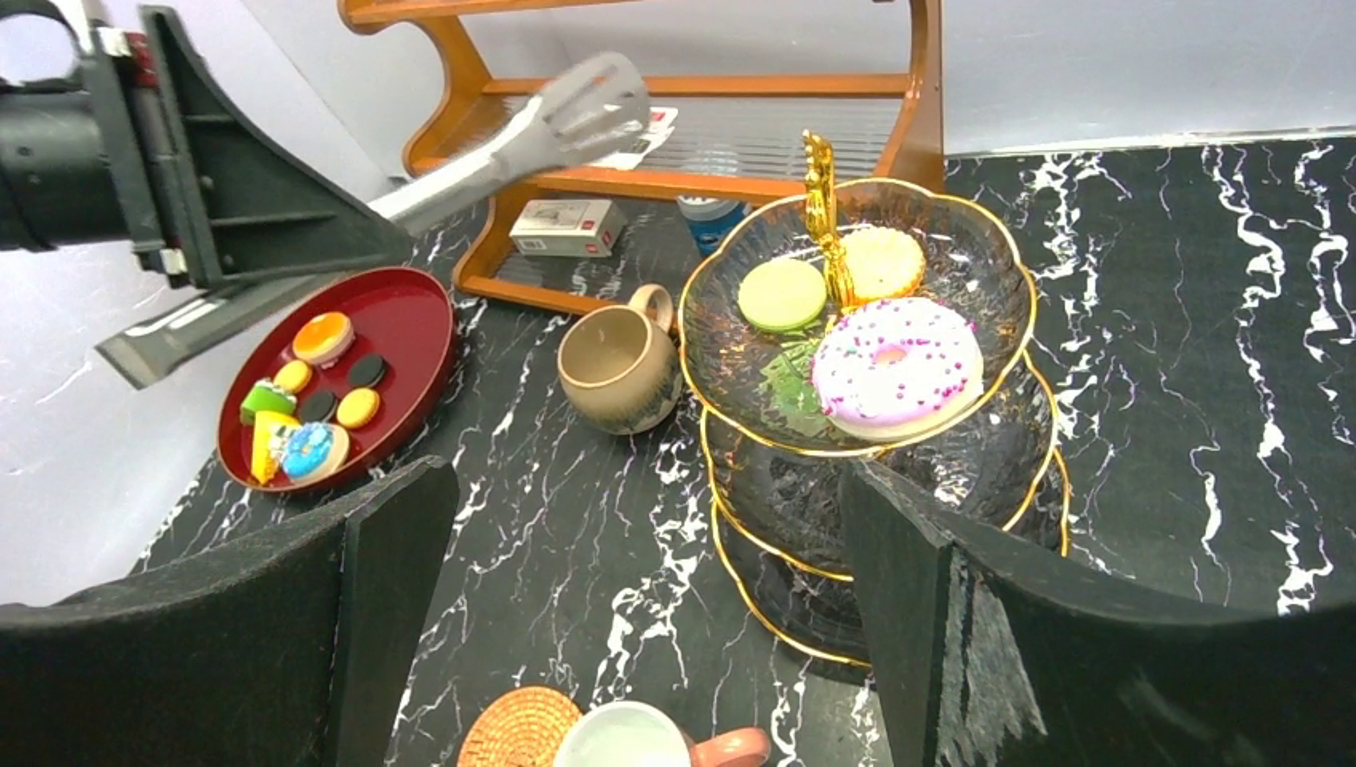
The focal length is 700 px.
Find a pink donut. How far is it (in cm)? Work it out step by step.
Position in the image: (896, 368)
Opposite edges: (819, 396), (974, 337)
Apparent span = sqrt((974 - 819)^2 + (396 - 337)^2) = 166 px
True span ≈ 6.5 cm
Depth = focal length * true span / apparent span = 700 * 6.5 / 166 = 27.4 cm
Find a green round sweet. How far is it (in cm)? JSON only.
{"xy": [784, 294], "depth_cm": 35.0}
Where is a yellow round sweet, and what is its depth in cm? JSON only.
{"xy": [360, 403], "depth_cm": 73.5}
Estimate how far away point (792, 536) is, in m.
0.371
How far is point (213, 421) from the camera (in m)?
0.828
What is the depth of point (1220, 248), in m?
0.542
